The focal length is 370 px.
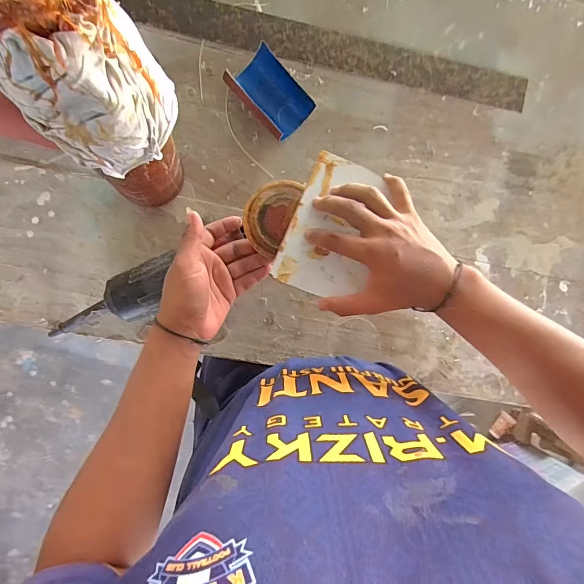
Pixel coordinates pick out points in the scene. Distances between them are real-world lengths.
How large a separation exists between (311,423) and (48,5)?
0.951 feet

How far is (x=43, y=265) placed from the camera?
0.449 m

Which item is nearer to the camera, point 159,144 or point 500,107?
point 159,144

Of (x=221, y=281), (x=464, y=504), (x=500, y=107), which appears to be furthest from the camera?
(x=500, y=107)

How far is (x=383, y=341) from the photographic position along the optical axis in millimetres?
521

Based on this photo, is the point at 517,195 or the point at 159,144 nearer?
the point at 159,144

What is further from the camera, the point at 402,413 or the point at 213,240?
the point at 213,240

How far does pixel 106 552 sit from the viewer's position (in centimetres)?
29.0

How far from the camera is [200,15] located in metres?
0.458

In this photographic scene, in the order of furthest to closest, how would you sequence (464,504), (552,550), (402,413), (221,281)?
(221,281) > (402,413) > (464,504) > (552,550)

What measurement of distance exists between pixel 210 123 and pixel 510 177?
0.435 meters

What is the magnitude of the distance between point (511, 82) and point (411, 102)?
0.156 meters

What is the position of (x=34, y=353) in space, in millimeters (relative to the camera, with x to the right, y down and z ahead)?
(-825, 196, 1159)

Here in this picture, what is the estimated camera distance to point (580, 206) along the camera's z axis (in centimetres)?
55.9

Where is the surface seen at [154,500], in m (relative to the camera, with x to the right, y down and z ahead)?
(-0.122, 0.185, 0.325)

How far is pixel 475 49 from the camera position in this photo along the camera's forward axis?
0.519 meters

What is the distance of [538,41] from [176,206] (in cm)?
56.1

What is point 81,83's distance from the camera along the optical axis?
20.6cm

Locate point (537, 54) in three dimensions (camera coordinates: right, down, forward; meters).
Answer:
(0.352, -0.341, 0.527)

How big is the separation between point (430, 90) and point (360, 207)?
11.49 inches

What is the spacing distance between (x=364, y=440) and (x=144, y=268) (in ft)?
0.997

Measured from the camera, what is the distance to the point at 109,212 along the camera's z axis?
1.510ft

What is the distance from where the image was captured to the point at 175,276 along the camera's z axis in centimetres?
34.8
